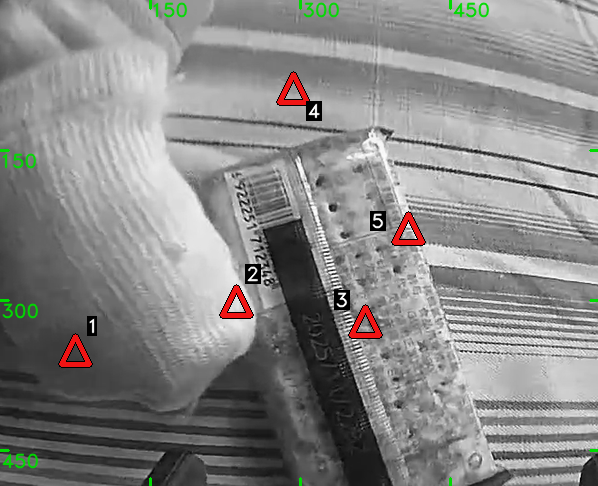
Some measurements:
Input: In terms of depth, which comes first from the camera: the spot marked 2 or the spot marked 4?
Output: spot marked 2
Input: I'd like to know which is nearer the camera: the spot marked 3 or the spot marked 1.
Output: spot marked 1
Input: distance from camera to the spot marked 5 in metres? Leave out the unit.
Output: 0.141
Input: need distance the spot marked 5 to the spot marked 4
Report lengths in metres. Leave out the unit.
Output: 0.056
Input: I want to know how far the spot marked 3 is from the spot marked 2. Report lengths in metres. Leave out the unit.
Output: 0.036
